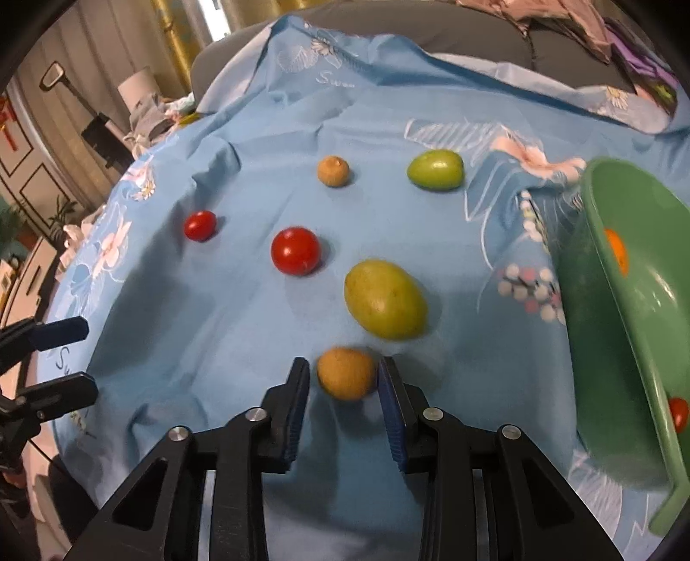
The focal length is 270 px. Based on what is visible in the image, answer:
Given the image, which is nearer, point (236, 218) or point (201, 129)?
point (236, 218)

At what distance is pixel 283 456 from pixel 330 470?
5.1 cm

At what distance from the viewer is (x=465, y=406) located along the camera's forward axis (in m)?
0.103

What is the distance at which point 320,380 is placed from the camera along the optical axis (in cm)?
11.6

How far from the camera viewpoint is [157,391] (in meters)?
0.132

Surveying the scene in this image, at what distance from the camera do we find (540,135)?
211mm

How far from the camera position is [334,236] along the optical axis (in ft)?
0.595

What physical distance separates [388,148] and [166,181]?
0.274 metres

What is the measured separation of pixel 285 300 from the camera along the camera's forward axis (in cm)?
16.0

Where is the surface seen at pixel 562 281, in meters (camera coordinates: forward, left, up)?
(0.098, -0.107, 0.007)

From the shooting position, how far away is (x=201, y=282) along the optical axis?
0.182 metres

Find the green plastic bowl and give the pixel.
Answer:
(621, 328)

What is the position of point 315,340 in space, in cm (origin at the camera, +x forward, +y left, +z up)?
(14.2, 1.5, -2.4)

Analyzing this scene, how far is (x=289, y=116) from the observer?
242mm

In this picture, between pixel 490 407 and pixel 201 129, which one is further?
pixel 201 129

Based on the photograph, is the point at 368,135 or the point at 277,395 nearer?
the point at 277,395

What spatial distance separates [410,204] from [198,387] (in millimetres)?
191

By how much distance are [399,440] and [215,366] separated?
0.391 feet
